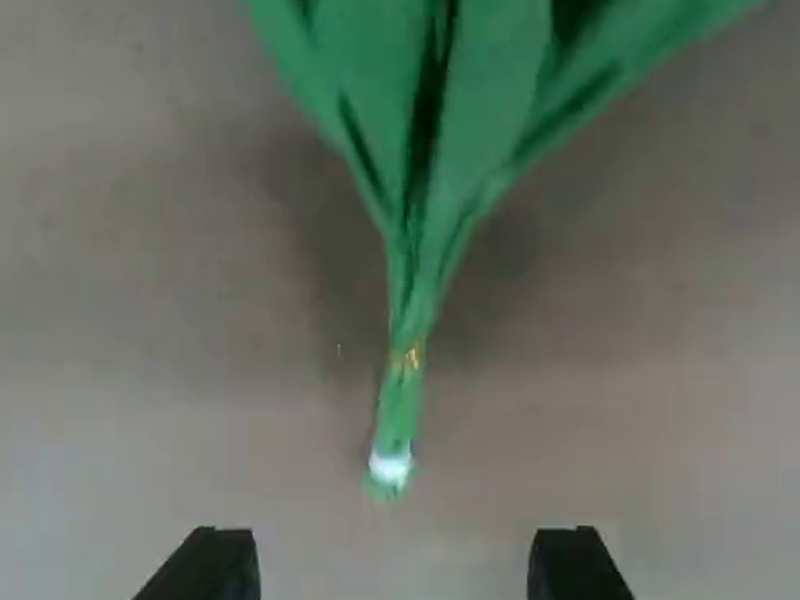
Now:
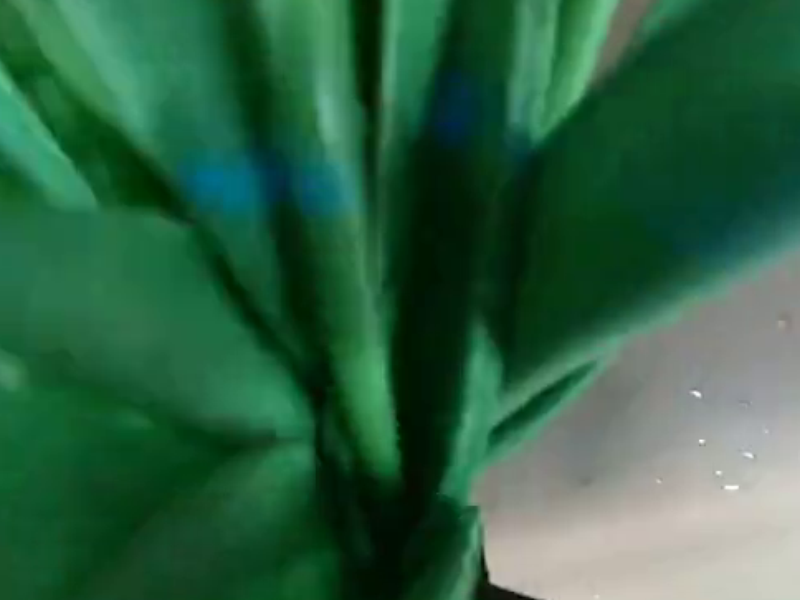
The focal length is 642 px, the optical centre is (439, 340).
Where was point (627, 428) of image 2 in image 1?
[627, 206]
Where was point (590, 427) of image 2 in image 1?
[602, 198]
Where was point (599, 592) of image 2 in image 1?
[550, 378]
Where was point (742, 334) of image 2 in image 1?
[731, 137]
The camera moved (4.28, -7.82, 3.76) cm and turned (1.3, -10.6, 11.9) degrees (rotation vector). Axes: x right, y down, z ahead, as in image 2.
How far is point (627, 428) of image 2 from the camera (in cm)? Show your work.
Same point in image 1: (627, 206)
Lens distortion: small
Without the rotation = (627, 206) rotated by (-1.3, 10.6, -11.9) degrees = (729, 161)
Parallax in y = 161 - 428 = -267 px
Pixels from centre = 161 - 340 = -179 px
Depth = (focal length * move down - pixels from centre * move ahead) / parallax = (642 * (-7.82) - (-179) * 3.76) / (-267) = (-5020.44 - (-673.04)) / (-267) = -4347.4 / (-267) = 16.3 cm
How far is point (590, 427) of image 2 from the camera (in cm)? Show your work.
Same point in image 1: (602, 198)
Lens distortion: small
Without the rotation = (602, 198) rotated by (-1.3, 10.6, -11.9) degrees = (700, 160)
Parallax in y = 160 - 427 = -267 px
Pixels from centre = 160 - 340 = -180 px
Depth = (focal length * move down - pixels from centre * move ahead) / parallax = (642 * (-7.82) - (-180) * 3.76) / (-267) = (-5020.44 - (-676.8)) / (-267) = -4343.64 / (-267) = 16.3 cm
